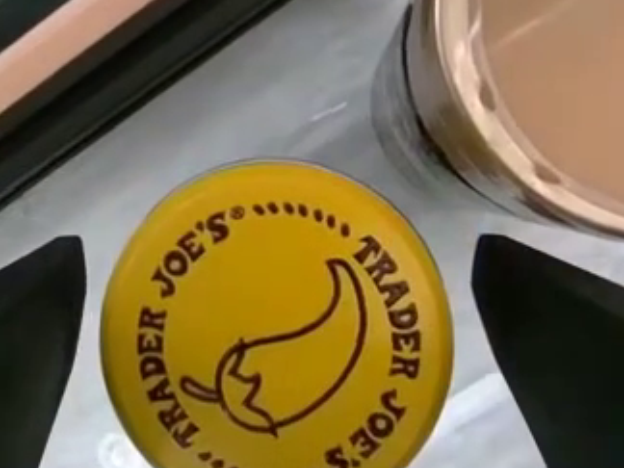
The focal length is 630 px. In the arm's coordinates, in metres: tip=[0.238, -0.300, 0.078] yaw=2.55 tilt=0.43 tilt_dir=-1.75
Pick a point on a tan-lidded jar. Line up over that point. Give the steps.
Tan-lidded jar: at (617, 68)
Going straight down, the gripper lands at: (295, 271)
Gap right in the image: about 0.043 m
Gap up in the image: about 0.029 m
Image right, in the arm's axes = (cos(yaw), sin(yaw)) = (cos(2.55), sin(2.55)) = (-0.830, 0.558)
Image up, in the arm's axes = (-sin(yaw), cos(yaw)) = (-0.558, -0.830)
Move = gap right * image right + gap up * image up = 0.043 * (-0.830, 0.558) + 0.029 * (-0.558, -0.830) = (-0.052, 0.000) m
New position = tip + move = (0.238, -0.300) + (-0.052, 0.000) = (0.186, -0.300) m
Length of the move = sqrt((-0.052)^2 + 0.000^2) = 0.052 m
Already lined up (within 0.02 m)? 0.052 >= 0.02, so no
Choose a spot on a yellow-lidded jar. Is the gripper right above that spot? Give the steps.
Yellow-lidded jar: at (280, 328)
Going straight down, the gripper lands at: (295, 271)
Gap right in the image: about 0.001 m
Gap up in the image: about -0.004 m
Image right, in the arm's axes = (cos(yaw), sin(yaw)) = (cos(2.55), sin(2.55)) = (-0.830, 0.558)
Image up, in the arm's axes = (-sin(yaw), cos(yaw)) = (-0.558, -0.830)
Move = gap right * image right + gap up * image up = 0.001 * (-0.830, 0.558) + (-0.004) * (-0.558, -0.830) = (0.001, 0.004) m
New position = tip + move = (0.238, -0.300) + (0.001, 0.004) = (0.239, -0.296) m
Length of the move = sqrt(0.001^2 + 0.004^2) = 0.004 m
Lined up (within 0.02 m)? 0.004 < 0.02, so yes
